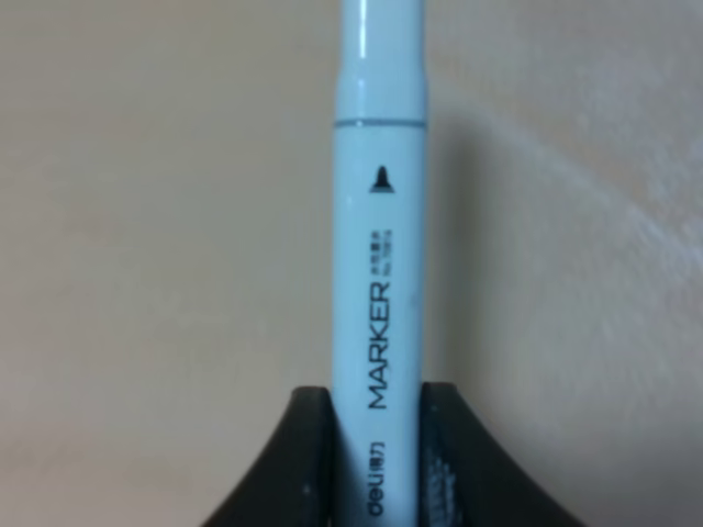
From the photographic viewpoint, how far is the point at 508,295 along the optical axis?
0.184m

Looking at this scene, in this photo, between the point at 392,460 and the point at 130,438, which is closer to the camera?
the point at 392,460

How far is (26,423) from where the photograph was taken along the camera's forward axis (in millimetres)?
179

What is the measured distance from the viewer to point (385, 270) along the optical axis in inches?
4.20

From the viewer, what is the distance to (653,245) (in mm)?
185

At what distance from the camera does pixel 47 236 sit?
6.83 inches

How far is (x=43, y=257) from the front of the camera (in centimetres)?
17.4

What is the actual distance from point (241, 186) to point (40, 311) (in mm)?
61

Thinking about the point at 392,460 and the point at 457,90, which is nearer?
the point at 392,460

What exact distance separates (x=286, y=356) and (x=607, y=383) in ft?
0.296

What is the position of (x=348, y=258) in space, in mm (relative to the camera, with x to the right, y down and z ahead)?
(-1, -1, 108)

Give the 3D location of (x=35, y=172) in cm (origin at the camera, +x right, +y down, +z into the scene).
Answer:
(-8.1, -2.3, 17.1)

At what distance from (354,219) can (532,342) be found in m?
0.097

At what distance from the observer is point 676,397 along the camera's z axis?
0.191m

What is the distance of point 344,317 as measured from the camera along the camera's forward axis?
109mm

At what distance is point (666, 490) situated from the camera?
0.194m

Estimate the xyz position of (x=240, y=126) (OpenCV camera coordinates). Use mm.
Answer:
(-30, -35, 173)

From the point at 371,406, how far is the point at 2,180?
0.393 feet

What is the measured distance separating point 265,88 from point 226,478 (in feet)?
0.346

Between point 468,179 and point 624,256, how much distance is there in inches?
1.90
